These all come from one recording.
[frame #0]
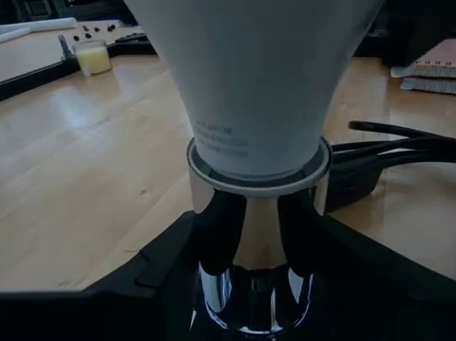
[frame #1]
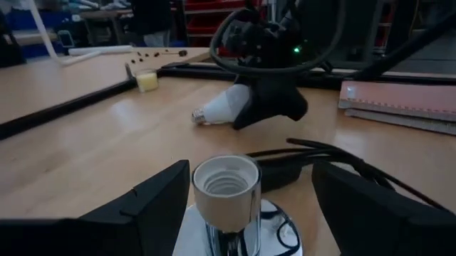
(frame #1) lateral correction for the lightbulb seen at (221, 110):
left
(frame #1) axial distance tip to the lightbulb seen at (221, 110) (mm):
228
